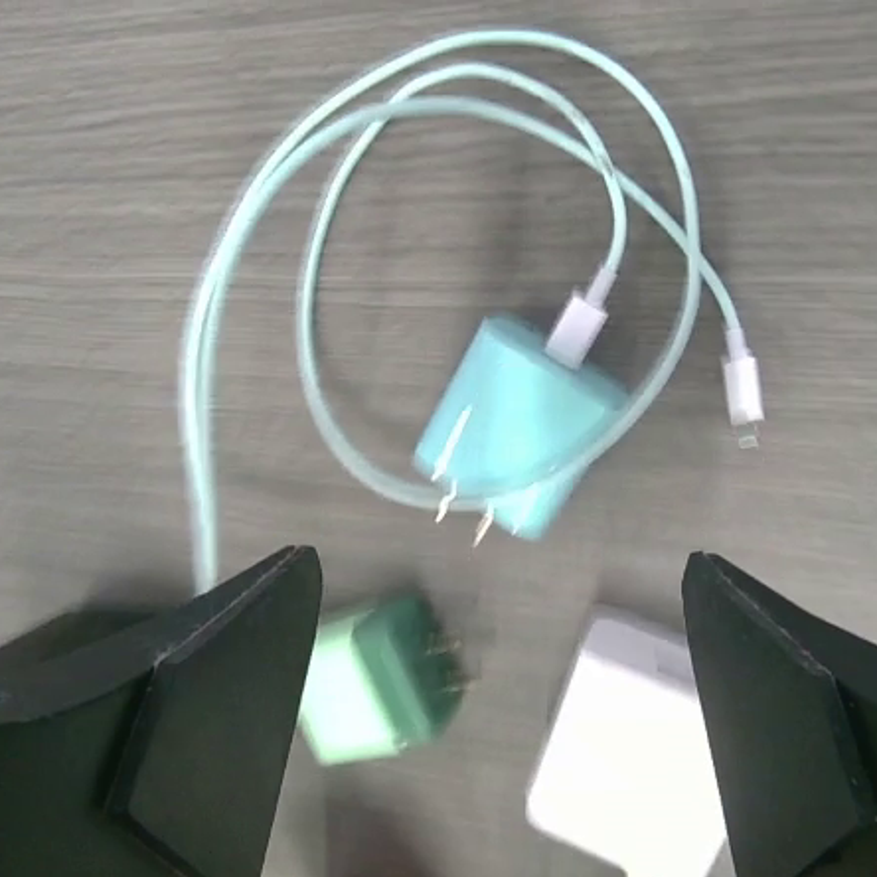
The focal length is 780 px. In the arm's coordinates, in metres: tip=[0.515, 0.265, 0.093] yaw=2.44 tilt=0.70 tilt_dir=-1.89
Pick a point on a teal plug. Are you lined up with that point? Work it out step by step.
Teal plug: pixel (516, 409)
Going straight down, the gripper lands at: (557, 503)
Offset right in the picture ≈ -0.010 m
Offset up in the picture ≈ 0.023 m
Picture right, in the arm's axes = (cos(yaw), sin(yaw)) = (cos(2.44), sin(2.44)) = (-0.764, 0.645)
Picture up, in the arm's axes = (-sin(yaw), cos(yaw)) = (-0.645, -0.764)
Move = offset right * picture right + offset up * picture up = -0.010 * (-0.764, 0.645) + 0.023 * (-0.645, -0.764) = (-0.007, -0.024) m
Target = tip + move = (0.515, 0.265) + (-0.007, -0.024) = (0.508, 0.241) m
Distance to move = sqrt((-0.007)^2 + (-0.024)^2) = 0.025 m
Lined up (within 0.02 m)? 0.025 >= 0.02, so no
